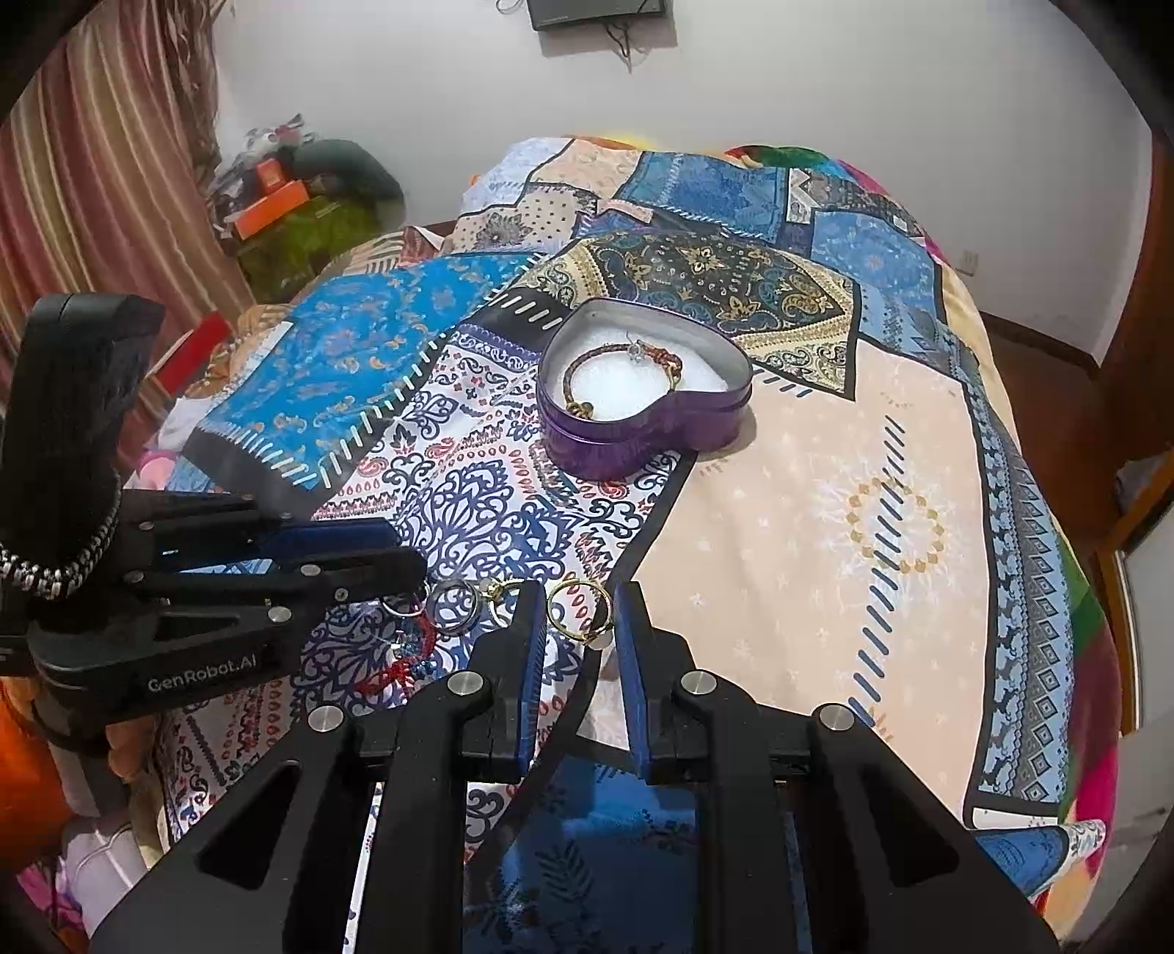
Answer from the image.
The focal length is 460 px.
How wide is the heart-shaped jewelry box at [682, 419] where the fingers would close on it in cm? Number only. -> 9.2
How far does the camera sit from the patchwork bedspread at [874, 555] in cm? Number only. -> 16.3
